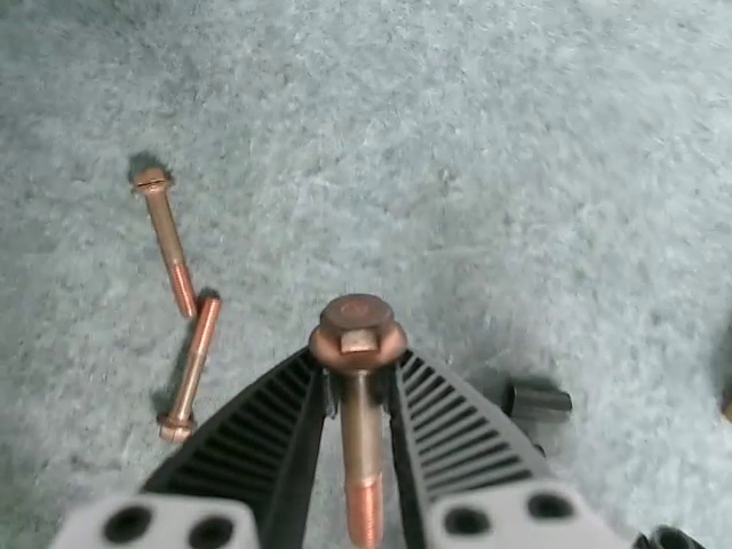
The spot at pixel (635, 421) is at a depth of 307 millimeters.
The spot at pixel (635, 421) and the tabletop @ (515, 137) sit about 181 millimeters from each other.
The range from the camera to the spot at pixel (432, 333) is 285 millimeters.
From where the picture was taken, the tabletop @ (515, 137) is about 286 millimeters away.
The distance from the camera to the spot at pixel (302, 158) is 269 millimeters.
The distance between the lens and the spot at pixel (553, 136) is 289 millimeters.
